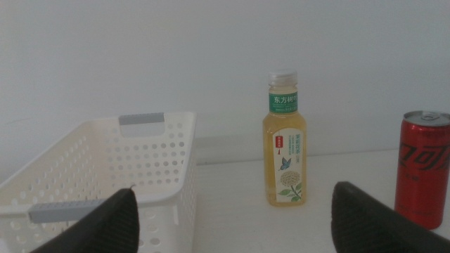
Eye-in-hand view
### How far is the red soda can from my fingertips? A rough figure will do.
34 cm

### the tea bottle less than 73 cm from the end effector fingertips
Reply YES or NO.
YES

### Which way should the end effector shift to line up with the dustbin, left or right?
Left

